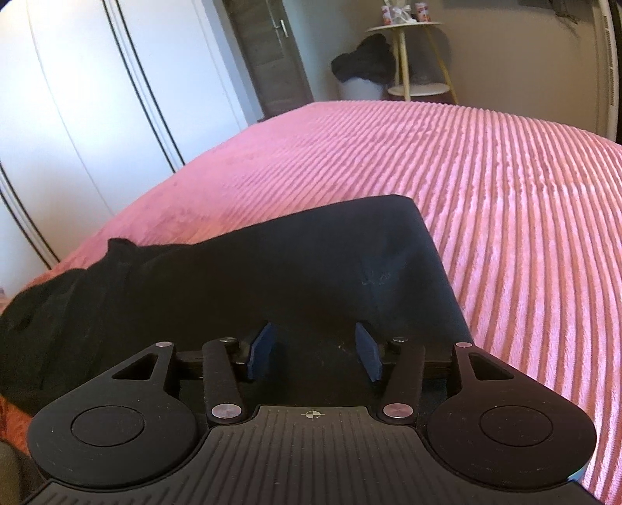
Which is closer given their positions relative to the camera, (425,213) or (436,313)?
(436,313)

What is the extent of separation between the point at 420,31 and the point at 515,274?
1.886 meters

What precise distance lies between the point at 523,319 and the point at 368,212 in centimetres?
13.8

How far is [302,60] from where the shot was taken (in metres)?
2.256

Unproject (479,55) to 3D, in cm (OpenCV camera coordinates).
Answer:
(97.9, -123.7, 120.4)

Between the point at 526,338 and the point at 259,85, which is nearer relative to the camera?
the point at 526,338

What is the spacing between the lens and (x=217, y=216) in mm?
343

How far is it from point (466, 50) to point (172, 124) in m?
1.722

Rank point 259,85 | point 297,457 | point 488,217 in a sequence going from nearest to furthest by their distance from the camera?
point 297,457, point 488,217, point 259,85

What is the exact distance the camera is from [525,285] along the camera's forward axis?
0.542ft

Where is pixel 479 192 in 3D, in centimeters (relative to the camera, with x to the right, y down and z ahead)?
(16.0, -6.9, 24.7)

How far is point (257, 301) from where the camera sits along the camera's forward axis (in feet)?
0.595

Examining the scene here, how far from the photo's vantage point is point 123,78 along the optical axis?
35.83 inches

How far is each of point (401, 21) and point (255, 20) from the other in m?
1.941

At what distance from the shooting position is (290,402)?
0.126 m

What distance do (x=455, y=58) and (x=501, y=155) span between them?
1671 mm

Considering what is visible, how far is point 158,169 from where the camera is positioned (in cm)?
120.9

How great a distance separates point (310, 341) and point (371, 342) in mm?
54

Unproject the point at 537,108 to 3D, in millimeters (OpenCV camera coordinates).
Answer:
(1293, -900, 1149)

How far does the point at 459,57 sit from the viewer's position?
1.305 m

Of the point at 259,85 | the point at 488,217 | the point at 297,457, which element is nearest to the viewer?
the point at 297,457

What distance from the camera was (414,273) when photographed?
0.165 metres

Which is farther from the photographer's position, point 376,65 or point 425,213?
point 376,65
